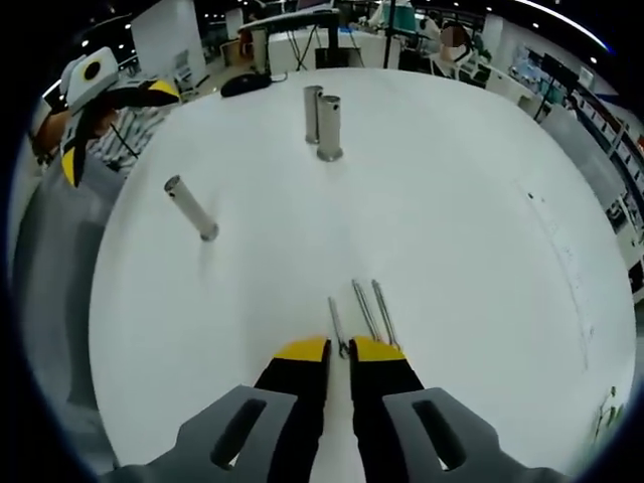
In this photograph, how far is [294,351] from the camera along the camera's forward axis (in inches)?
3.80

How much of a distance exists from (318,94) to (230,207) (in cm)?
13.5

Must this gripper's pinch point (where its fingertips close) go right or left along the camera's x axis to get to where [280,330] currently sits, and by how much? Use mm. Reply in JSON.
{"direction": "left", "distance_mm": 37}

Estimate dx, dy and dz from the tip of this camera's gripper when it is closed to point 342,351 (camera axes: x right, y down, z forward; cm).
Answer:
(0.2, 0.3, -0.7)

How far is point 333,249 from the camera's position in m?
0.153

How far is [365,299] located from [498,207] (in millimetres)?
181

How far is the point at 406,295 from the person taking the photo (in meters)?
0.136

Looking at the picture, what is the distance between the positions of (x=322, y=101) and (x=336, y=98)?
0.013m

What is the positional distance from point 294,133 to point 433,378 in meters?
0.275

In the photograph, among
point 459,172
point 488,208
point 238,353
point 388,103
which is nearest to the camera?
point 238,353

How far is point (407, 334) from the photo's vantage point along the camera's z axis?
12.3cm

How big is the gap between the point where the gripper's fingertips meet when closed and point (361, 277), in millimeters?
46

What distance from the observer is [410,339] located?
0.398 feet

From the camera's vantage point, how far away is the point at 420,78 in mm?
391

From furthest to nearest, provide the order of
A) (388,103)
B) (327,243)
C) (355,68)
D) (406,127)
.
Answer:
1. (355,68)
2. (388,103)
3. (406,127)
4. (327,243)

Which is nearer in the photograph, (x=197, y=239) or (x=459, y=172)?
(x=197, y=239)

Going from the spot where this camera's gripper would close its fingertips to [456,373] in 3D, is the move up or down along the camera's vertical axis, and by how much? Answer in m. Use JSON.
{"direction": "down", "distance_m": 0.025}

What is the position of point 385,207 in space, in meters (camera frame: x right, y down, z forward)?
(0.044, -0.031, 0.171)

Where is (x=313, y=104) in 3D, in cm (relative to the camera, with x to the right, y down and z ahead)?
(-1.9, -13.7, 17.4)

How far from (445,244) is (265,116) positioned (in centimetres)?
28.4

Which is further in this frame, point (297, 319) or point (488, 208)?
point (488, 208)

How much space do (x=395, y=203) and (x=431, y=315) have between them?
96 millimetres

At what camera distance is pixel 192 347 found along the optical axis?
11.4cm

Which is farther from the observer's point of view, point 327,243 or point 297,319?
point 327,243

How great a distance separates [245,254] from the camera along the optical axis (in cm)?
15.0

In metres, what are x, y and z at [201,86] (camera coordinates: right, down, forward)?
(-2.306, -2.807, 2.406)

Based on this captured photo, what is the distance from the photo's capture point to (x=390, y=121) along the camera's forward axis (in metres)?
0.248
